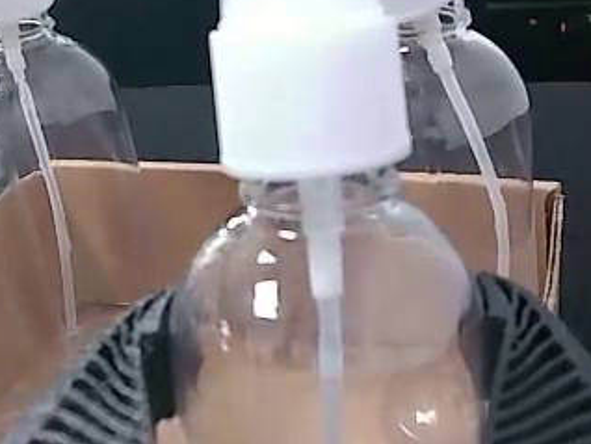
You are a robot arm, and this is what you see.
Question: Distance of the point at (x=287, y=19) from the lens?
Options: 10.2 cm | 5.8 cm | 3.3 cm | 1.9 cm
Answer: 10.2 cm

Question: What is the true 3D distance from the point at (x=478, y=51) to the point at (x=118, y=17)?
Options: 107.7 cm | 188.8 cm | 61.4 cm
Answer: 61.4 cm

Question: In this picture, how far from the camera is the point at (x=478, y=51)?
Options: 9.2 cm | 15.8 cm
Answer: 15.8 cm

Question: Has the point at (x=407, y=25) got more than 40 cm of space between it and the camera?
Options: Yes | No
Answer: No

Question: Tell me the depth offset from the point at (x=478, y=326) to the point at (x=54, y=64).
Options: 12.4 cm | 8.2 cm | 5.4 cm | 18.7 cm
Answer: 8.2 cm

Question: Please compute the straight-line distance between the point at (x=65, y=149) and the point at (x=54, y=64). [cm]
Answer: 2.4 cm

